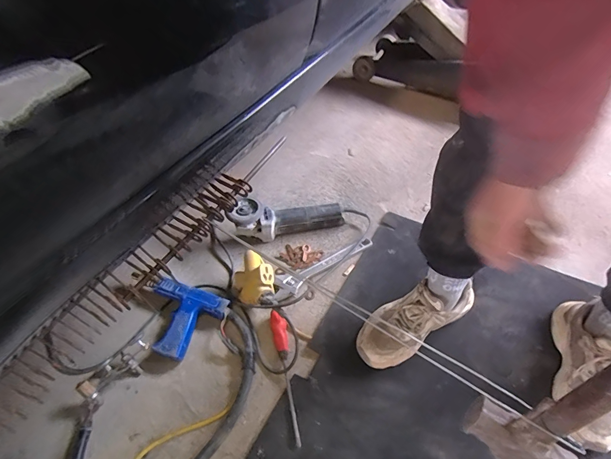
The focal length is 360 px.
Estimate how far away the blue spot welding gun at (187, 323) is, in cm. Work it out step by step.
Opposite edges: (174, 279), (174, 360)
Actual size across the line of sight ≈ 16.8 cm
Apparent size = 360 - 279 = 81 px
Distance = focal length × actual size / apparent size = 360 × 16.8 / 81 = 74.7 cm
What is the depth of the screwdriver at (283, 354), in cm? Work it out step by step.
Opposite edges: (279, 312), (294, 445)
Actual size across the line of sight ≈ 25.2 cm
Apparent size = √((294 - 279)² + (445 - 312)²) = 134 px
Distance = focal length × actual size / apparent size = 360 × 25.2 / 134 = 67.7 cm
